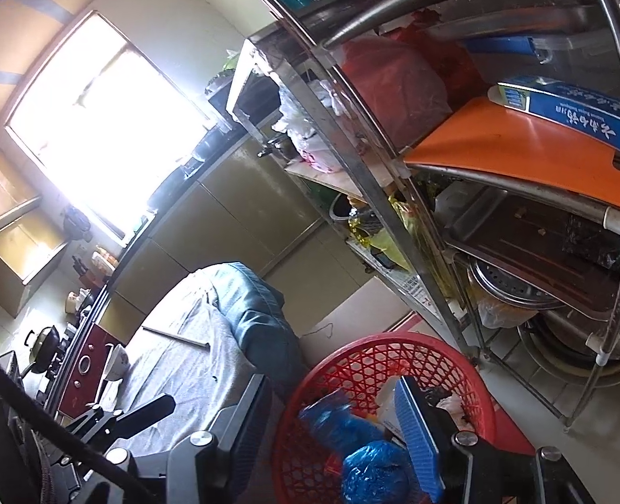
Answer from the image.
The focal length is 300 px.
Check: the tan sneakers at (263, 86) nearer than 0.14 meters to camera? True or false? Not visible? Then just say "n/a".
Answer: n/a
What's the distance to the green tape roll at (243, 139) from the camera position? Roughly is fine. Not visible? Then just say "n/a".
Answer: n/a
